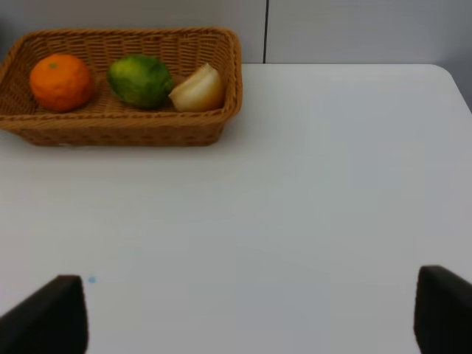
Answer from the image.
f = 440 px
Q1. The orange-tan basket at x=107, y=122, left or right of the fingertips, and how much?
A. left: 14.1 centimetres
B. right: 14.1 centimetres
A1. A. left: 14.1 centimetres

Q2. The orange-tan basket: how far in front of the fingers, along the direction the hand points?
A. 37.0 centimetres
B. 17.5 centimetres
A2. A. 37.0 centimetres

